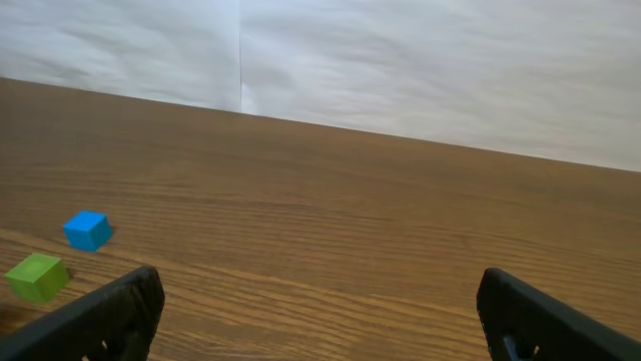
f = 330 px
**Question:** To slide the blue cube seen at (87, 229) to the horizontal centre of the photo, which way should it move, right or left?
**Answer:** Right

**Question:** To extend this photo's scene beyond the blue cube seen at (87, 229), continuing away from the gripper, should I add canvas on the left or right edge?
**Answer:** Left

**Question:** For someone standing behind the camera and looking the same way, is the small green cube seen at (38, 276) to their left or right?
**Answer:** Left

